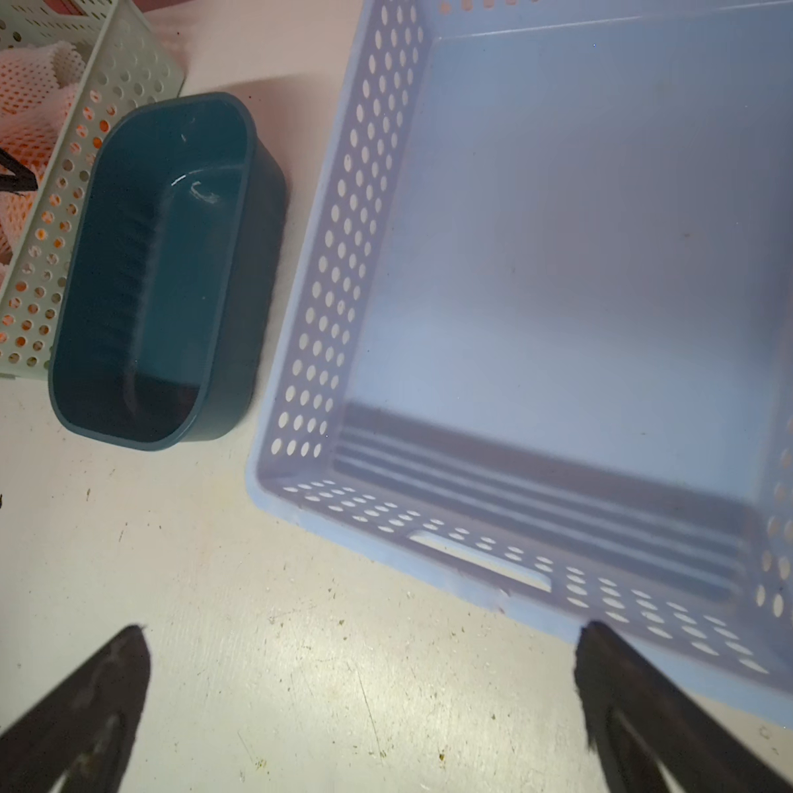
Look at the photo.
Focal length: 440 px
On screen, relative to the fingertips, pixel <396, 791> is lower.
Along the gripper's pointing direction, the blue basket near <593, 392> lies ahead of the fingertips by 16.9 cm.
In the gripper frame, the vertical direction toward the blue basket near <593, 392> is down.
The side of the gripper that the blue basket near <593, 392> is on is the right.
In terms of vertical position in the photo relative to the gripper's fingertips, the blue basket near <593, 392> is further up.
